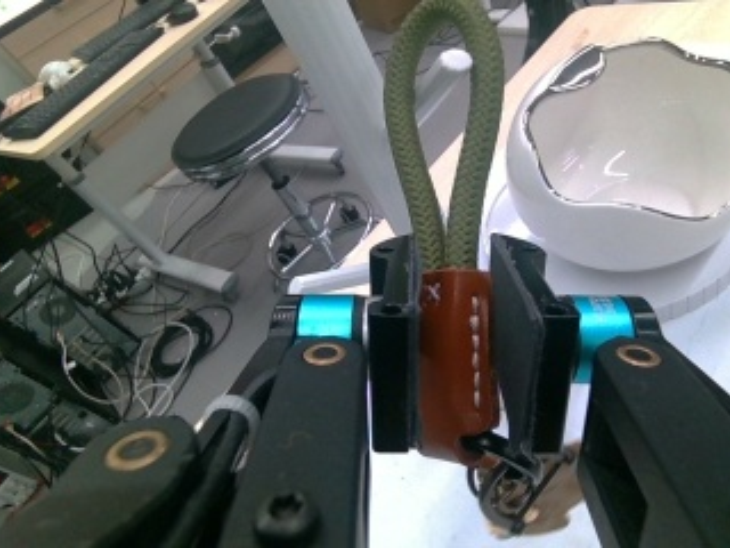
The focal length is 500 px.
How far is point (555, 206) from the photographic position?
0.242m

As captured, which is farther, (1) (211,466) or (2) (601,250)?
(2) (601,250)

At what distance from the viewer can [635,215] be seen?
0.222 m

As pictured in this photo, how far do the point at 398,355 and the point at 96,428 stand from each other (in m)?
1.506

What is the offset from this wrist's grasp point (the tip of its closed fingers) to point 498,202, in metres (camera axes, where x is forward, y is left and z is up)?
(0.255, -0.081, 0.062)

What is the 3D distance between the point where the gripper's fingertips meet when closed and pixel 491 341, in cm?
1.5

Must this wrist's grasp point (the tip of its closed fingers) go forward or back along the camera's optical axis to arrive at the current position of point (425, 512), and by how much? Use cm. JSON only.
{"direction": "forward", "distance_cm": 14.6}

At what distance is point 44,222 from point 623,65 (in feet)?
8.198

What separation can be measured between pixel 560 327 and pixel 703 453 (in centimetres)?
2.8

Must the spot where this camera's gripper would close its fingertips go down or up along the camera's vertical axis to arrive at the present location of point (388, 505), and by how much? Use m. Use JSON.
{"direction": "down", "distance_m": 0.119}

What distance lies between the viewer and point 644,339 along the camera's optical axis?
0.076 metres

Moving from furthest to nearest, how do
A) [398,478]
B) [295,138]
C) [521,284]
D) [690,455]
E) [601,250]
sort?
[295,138] > [398,478] > [601,250] > [521,284] > [690,455]

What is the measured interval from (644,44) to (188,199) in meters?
2.034

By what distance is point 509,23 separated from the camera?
1997 mm

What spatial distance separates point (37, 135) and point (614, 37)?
1.167 m

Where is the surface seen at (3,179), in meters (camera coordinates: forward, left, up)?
(2.119, 1.441, 0.380)

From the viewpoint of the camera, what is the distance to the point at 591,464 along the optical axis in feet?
0.252

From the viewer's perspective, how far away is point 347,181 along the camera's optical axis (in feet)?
5.409

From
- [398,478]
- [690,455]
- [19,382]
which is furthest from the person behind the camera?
[19,382]

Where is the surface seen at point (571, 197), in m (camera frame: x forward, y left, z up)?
(0.298, -0.129, 0.048)

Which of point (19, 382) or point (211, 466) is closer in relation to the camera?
point (211, 466)

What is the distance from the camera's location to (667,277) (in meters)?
0.267

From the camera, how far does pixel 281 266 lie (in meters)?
1.463

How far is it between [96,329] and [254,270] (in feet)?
1.529

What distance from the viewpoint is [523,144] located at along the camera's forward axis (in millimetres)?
250

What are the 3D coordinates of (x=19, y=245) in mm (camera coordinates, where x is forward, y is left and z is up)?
(2236, 1458, 121)

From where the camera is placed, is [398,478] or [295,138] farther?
[295,138]
